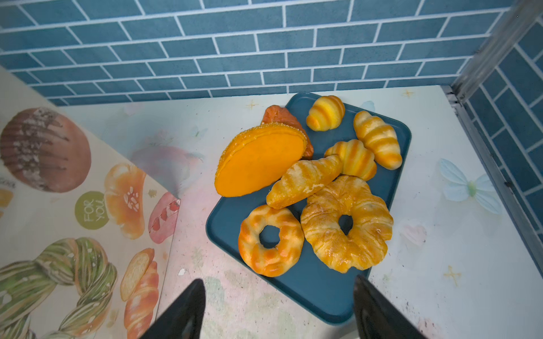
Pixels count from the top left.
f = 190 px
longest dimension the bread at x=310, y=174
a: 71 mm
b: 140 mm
b

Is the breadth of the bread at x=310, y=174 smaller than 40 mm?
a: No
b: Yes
a

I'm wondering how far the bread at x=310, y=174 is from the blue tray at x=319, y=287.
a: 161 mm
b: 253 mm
a

